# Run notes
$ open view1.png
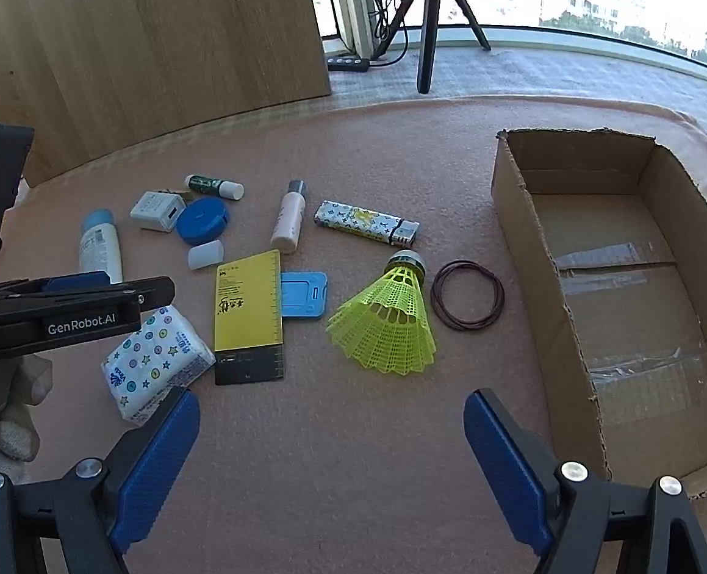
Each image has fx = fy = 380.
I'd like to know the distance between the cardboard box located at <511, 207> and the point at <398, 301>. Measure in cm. 11.4 cm
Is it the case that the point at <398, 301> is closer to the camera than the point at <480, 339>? yes
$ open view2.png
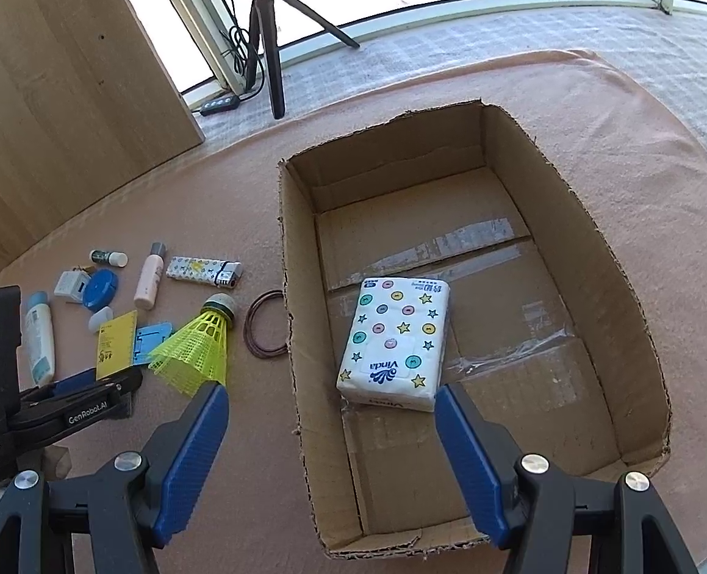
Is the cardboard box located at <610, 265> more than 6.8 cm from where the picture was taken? yes
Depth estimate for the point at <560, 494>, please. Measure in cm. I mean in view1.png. 6.4 cm
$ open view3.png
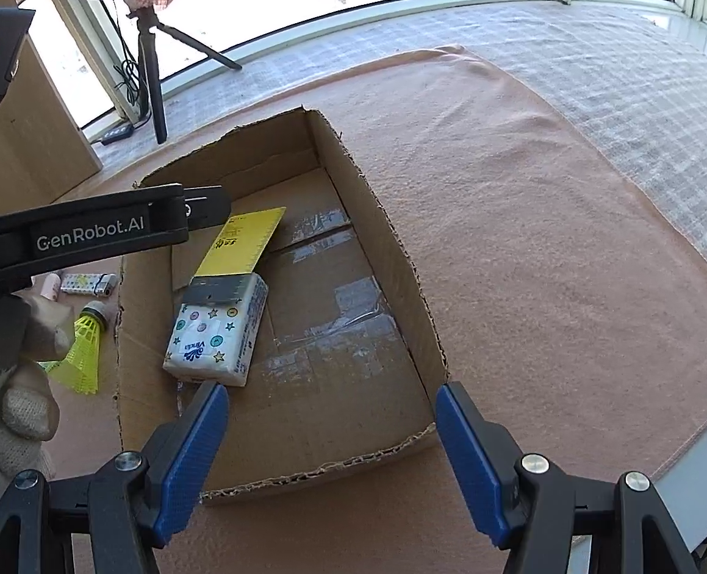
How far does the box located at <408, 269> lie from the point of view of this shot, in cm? 19.0 cm
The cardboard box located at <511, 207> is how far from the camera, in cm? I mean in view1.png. 24.0 cm
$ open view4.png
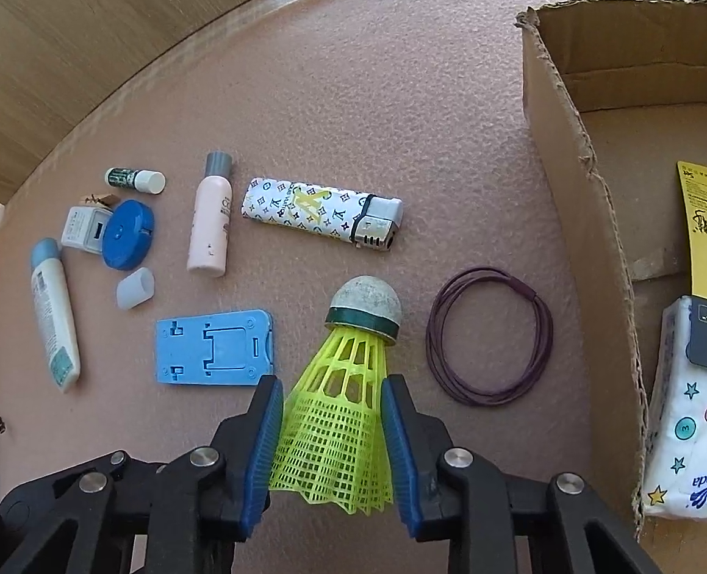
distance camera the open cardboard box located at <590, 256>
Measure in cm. 9.8 cm
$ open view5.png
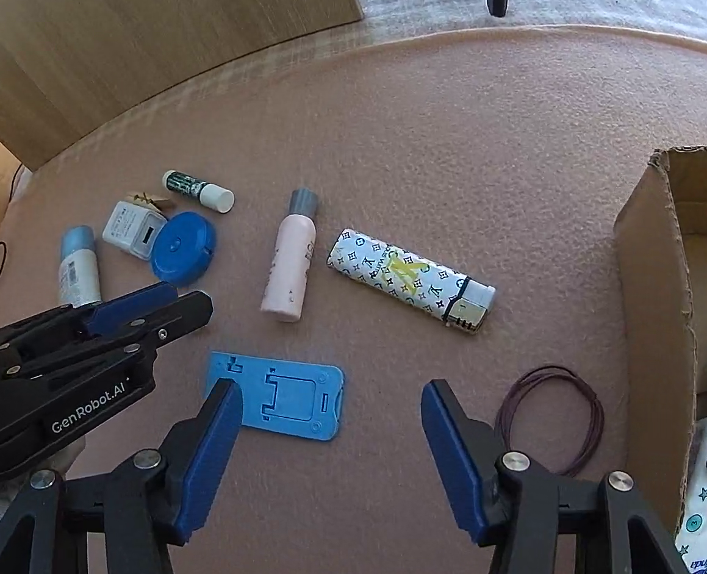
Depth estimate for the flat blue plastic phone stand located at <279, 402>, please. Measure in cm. 17.8 cm
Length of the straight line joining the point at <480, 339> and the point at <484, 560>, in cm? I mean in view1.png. 13.7 cm
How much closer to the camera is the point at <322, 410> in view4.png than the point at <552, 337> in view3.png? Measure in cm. 10.5 cm
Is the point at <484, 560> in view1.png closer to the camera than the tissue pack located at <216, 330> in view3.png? yes
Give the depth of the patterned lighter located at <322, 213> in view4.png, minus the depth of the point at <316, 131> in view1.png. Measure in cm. -21.4 cm
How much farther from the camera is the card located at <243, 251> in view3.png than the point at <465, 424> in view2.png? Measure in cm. 16.9 cm
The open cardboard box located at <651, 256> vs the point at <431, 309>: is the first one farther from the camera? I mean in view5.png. no
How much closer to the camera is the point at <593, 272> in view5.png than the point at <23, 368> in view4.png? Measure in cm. 13.2 cm
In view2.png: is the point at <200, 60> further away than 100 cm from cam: no
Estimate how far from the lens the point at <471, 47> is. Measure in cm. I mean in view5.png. 21.6 cm
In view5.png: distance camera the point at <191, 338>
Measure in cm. 21.3 cm
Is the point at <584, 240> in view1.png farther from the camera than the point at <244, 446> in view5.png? yes
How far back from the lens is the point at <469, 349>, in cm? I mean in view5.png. 16.4 cm
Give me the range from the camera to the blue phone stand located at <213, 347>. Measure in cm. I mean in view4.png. 18.1 cm
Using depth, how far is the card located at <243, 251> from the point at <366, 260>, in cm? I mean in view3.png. 8.8 cm
